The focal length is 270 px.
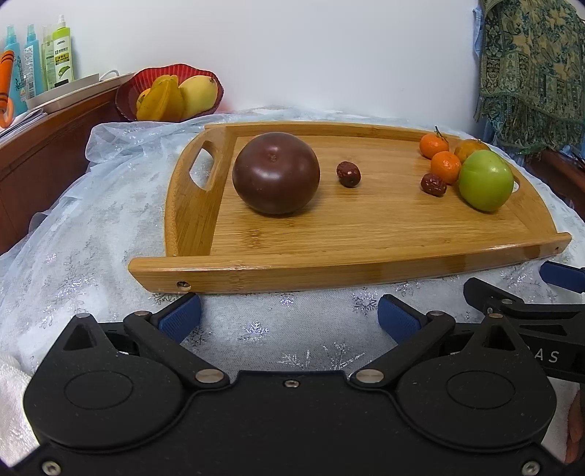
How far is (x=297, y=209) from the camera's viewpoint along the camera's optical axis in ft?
0.695

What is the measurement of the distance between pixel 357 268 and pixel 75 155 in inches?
17.69

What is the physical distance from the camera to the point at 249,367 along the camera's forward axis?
12.5cm

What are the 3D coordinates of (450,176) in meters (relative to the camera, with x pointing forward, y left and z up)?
(0.245, -0.166, 0.056)

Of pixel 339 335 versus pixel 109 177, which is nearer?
pixel 339 335

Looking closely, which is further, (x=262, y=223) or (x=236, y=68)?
(x=236, y=68)

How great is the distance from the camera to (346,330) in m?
0.142

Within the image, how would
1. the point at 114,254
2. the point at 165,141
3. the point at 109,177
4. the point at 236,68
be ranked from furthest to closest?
the point at 236,68 > the point at 165,141 > the point at 109,177 > the point at 114,254

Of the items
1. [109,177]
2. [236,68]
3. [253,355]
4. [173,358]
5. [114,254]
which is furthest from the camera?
[236,68]

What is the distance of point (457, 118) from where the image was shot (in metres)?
0.658

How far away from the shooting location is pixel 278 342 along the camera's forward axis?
0.447ft

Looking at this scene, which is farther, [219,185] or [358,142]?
[358,142]

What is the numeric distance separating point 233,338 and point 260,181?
102 millimetres

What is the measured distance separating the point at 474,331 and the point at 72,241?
298 millimetres

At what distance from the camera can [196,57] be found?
1.740 ft

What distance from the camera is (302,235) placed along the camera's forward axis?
189 millimetres

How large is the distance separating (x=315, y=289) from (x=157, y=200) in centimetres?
16.9

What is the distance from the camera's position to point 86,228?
20.8 cm

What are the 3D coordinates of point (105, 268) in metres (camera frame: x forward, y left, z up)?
(0.170, 0.140, -0.029)

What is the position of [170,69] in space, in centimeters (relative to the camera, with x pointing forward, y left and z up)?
(49.5, 27.4, 36.5)

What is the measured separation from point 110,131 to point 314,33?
494 millimetres

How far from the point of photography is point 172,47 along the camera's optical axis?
503mm

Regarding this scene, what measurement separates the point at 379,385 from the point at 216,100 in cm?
51.7
